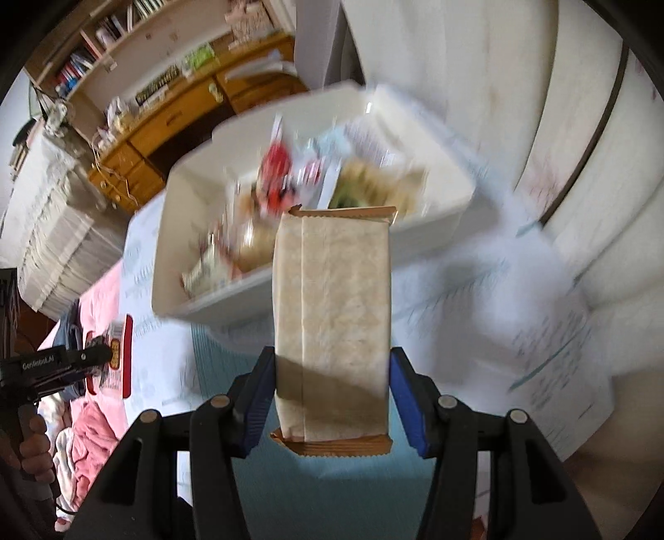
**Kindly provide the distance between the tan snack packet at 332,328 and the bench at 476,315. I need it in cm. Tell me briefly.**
Around 17.4cm, point to point.

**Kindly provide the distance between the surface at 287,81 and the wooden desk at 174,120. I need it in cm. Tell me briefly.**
Around 52.0cm, point to point.

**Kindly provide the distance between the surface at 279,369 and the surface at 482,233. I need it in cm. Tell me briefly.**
Around 25.2cm, point to point.

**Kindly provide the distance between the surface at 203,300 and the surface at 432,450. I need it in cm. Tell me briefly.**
Around 20.5cm, point to point.

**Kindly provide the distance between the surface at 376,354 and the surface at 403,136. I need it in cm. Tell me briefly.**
Around 27.3cm, point to point.

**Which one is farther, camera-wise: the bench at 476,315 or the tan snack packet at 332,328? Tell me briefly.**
The bench is deeper.

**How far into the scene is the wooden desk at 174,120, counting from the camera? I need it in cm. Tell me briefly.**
I'd estimate 76.9cm.

